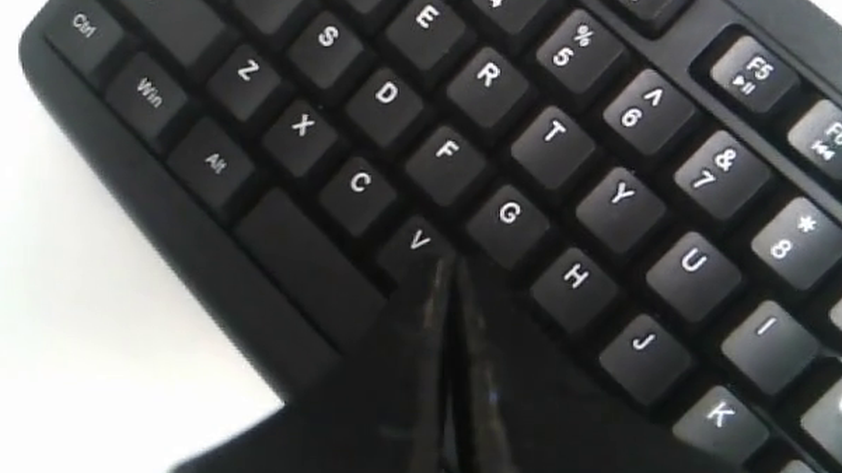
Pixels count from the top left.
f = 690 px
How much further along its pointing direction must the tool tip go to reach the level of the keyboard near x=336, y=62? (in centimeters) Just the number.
5.5
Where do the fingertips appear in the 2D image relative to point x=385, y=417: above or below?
Above.
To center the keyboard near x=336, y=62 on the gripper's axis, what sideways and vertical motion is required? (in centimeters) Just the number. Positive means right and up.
-2.6, 3.7
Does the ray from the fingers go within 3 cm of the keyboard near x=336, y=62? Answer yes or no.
No.
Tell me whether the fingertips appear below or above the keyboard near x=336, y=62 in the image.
Below.
